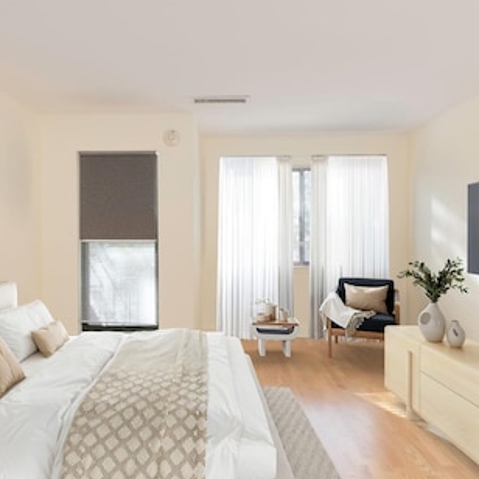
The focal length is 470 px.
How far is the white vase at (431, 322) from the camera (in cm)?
354.1
